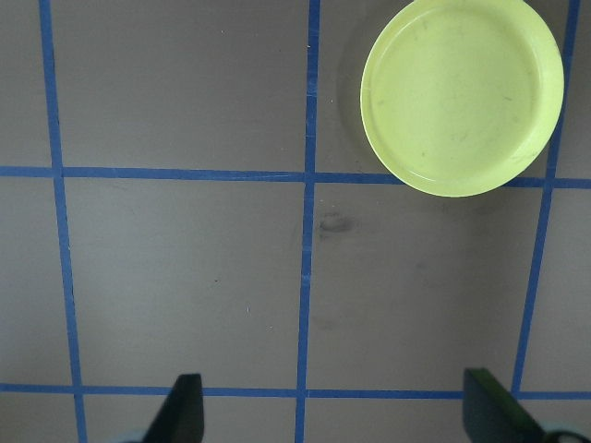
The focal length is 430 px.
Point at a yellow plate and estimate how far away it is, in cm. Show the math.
Location: (463, 83)
Edge pixels: (361, 98), (561, 98)
Apparent size = 561 - 361 = 200 px
True size ≈ 18.6 cm
Distance from the camera = focal length × true size / apparent size = 430 × 18.6 / 200 = 40.0 cm
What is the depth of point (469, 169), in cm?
41.8
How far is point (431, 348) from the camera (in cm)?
46.6
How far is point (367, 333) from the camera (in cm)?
46.1
